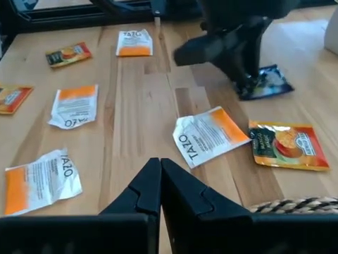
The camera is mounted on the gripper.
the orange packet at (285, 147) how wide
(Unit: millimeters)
75 millimeters wide.

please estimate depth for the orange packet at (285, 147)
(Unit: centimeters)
I'd estimate 25.6 centimeters.

